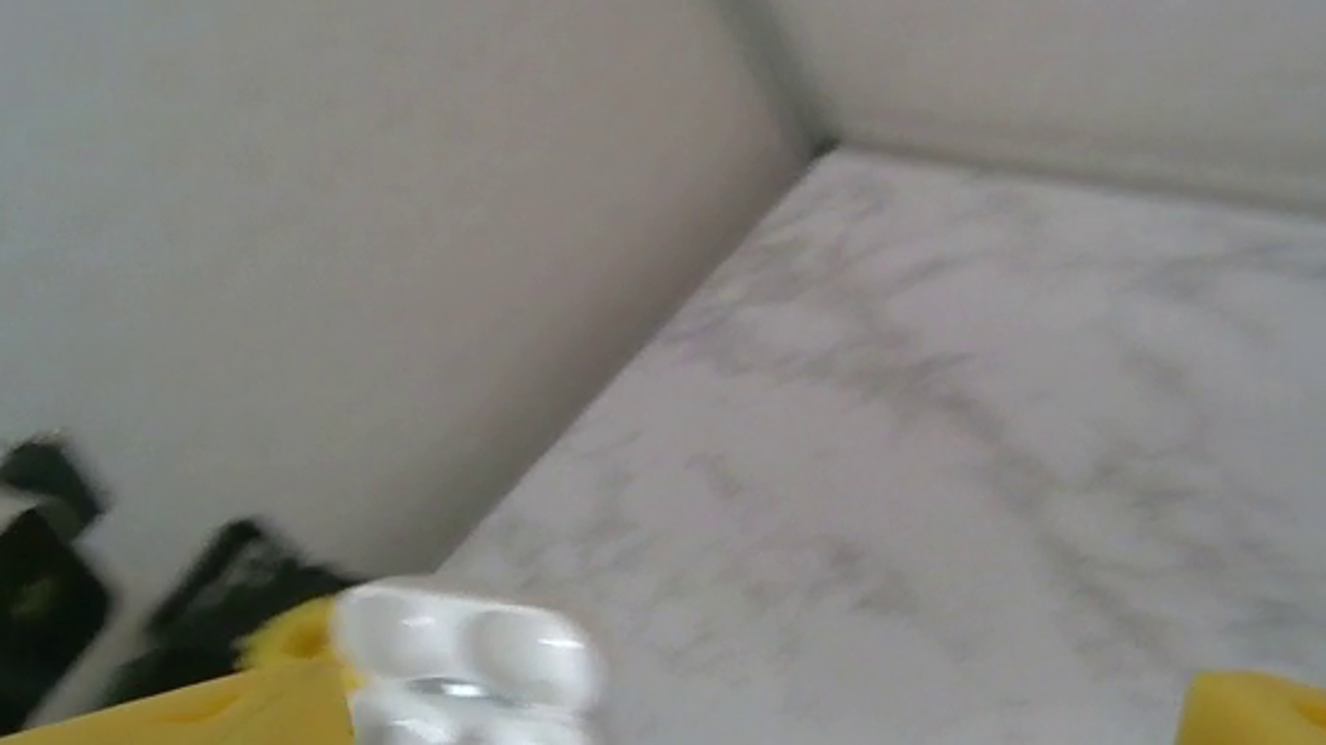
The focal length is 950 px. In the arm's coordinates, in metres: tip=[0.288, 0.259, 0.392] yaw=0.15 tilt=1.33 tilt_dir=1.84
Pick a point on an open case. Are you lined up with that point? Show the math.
Open case: at (459, 722)
Going straight down, the gripper lands: below the picture
Offset right in the picture ≈ -0.092 m
Offset up in the picture ≈ 0.043 m
Picture right, in the arm's axes = (cos(yaw), sin(yaw)) = (cos(0.15), sin(0.15)) = (0.989, 0.149)
Picture up, in the arm's axes = (-sin(yaw), cos(yaw)) = (-0.149, 0.989)
Move = offset right × picture right + offset up × picture up = -0.092 × (0.989, 0.149) + 0.043 × (-0.149, 0.989) = (-0.097, 0.029) m
Target = tip + move = (0.288, 0.259) + (-0.097, 0.029) = (0.191, 0.288) m
Length of the move = √((-0.097)² + 0.029²) = 0.101 m
Lined up (within 0.02 m)? 0.101 ≥ 0.02, so no
